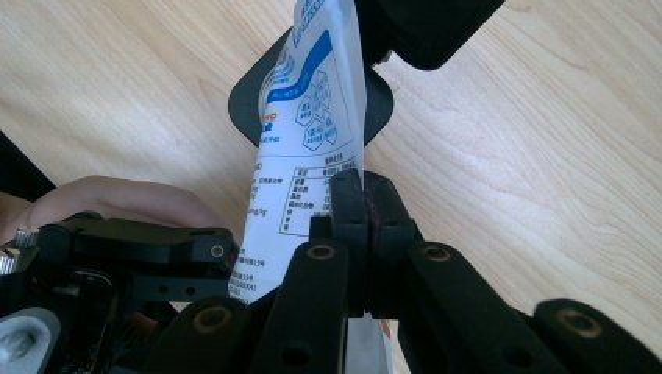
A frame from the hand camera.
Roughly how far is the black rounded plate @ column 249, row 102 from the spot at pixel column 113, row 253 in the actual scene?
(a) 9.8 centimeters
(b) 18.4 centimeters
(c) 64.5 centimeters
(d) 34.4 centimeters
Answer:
a
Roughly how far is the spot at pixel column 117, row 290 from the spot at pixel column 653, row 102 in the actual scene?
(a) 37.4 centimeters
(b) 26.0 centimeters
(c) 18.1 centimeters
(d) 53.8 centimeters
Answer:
a
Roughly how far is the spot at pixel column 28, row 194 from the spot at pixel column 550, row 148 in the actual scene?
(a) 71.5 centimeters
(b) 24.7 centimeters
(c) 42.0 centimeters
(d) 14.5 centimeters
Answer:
c
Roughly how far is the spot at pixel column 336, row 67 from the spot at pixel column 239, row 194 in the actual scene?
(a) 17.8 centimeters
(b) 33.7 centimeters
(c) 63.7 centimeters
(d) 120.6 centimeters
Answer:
a
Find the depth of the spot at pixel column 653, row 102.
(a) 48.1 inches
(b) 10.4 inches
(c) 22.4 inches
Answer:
b
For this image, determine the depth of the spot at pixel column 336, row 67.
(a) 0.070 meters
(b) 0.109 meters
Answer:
b
